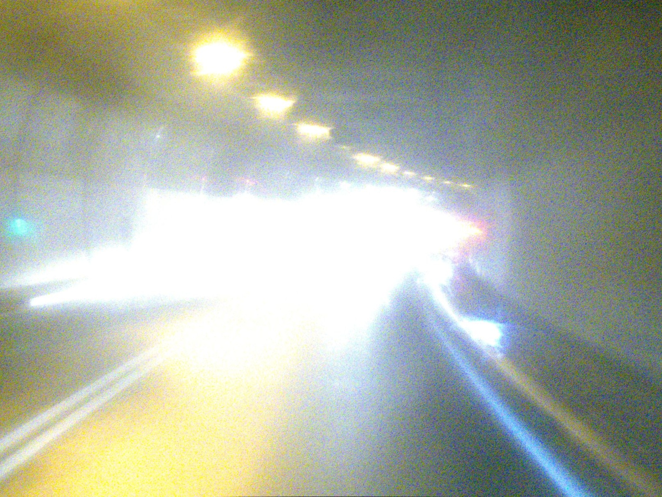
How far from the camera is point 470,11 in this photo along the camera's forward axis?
23305 mm

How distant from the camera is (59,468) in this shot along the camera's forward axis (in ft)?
29.2

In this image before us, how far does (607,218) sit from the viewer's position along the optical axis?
17144mm

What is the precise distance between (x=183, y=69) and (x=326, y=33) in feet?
23.1

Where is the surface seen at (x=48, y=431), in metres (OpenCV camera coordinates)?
(-2.01, 1.29, 10.07)

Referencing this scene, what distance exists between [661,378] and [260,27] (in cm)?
1469

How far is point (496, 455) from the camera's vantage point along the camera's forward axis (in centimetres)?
925

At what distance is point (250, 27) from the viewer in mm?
25579

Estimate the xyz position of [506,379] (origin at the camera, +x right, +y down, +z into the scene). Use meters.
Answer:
(1.75, 1.30, 14.11)

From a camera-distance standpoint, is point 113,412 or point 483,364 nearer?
point 113,412

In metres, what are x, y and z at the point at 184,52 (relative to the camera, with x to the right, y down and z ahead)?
(-2.96, -3.92, 28.62)

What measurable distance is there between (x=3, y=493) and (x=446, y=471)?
2674mm

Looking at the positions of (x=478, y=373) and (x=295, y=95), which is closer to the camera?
(x=478, y=373)

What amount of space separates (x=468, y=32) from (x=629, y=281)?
11.7 m

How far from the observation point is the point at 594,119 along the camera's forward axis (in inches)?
696

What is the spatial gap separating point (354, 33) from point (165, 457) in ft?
59.9

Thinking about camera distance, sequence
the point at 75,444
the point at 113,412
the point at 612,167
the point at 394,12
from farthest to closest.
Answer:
the point at 394,12 > the point at 612,167 > the point at 113,412 > the point at 75,444

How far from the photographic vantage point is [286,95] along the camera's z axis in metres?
38.3

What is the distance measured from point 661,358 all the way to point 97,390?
17.0ft

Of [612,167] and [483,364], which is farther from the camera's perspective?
[612,167]

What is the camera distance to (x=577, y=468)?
8598mm

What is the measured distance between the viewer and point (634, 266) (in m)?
15.1

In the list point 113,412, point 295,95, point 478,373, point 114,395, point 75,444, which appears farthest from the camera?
point 295,95
